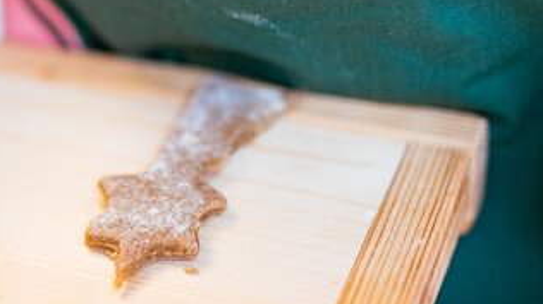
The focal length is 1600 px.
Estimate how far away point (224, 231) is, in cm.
57.8
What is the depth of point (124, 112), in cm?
64.6
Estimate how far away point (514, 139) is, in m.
0.653
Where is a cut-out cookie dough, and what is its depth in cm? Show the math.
Location: (181, 177)
Opposite edges: (115, 285), (256, 86)
Size in pixels = √((256 - 115)² + (285 - 86)²) = 244 px
Physical size ≈ 9.0 cm
Depth = focal length · physical size / size in pixels = 1600 · 9.0 / 244 = 59.0 cm
